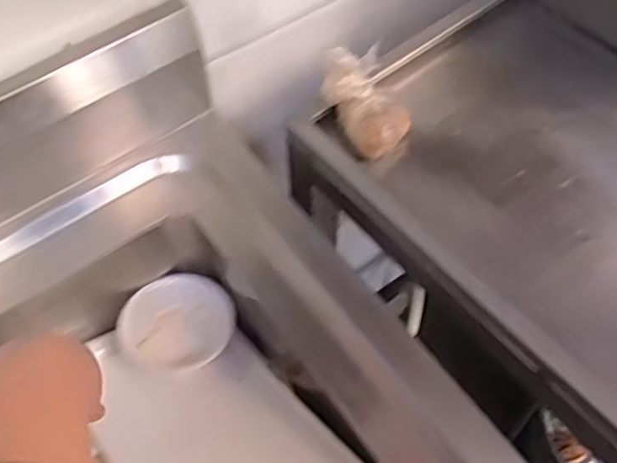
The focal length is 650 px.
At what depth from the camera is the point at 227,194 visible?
624 millimetres

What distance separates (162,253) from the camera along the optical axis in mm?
689

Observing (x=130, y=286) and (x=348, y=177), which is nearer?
(x=348, y=177)

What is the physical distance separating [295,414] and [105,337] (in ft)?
0.73

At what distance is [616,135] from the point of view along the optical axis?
0.59 meters

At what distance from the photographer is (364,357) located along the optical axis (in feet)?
1.76

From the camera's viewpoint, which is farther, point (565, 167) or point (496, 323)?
point (565, 167)

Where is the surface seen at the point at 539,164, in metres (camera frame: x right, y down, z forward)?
(0.201, -0.059, 0.581)

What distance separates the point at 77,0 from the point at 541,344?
0.46 meters

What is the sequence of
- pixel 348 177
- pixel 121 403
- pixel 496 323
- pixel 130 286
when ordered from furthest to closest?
pixel 130 286, pixel 121 403, pixel 348 177, pixel 496 323

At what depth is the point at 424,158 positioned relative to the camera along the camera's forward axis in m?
0.59

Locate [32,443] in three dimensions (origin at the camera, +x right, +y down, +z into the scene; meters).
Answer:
(-0.140, 0.108, 0.327)

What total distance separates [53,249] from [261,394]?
0.861 feet

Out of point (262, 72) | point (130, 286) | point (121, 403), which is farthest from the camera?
point (262, 72)

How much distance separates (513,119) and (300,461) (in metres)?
0.36

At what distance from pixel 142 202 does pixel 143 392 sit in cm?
19.7

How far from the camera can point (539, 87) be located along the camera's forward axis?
2.044 ft

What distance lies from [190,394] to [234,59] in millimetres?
378

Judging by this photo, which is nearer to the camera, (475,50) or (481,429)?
(481,429)

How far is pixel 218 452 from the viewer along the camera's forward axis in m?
0.57

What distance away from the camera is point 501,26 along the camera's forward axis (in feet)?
2.18

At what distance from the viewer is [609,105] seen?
1.984 ft

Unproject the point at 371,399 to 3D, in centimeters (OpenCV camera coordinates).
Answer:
(5.1, 13.5, 52.9)
